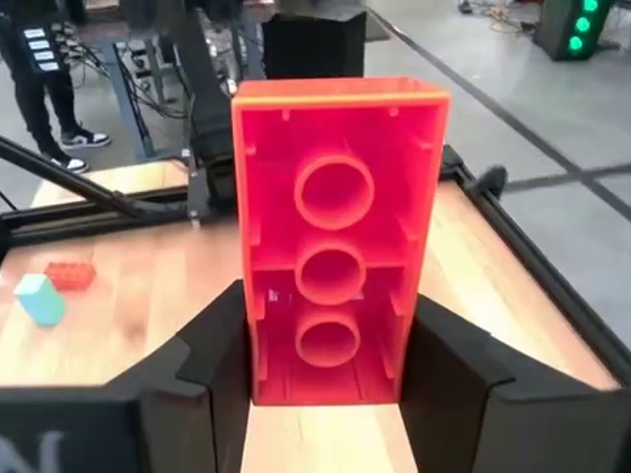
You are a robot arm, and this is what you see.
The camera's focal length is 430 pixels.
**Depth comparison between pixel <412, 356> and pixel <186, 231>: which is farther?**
Looks like pixel <186, 231>.

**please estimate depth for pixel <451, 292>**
That's 533 mm.

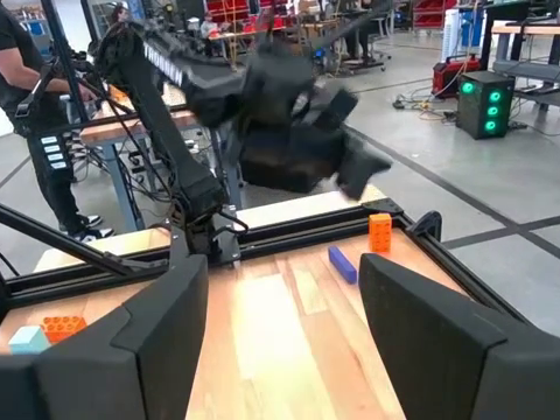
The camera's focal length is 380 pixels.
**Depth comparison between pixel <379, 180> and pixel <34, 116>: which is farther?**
Looks like pixel <379, 180>.

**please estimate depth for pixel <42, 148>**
That's 1708 mm.

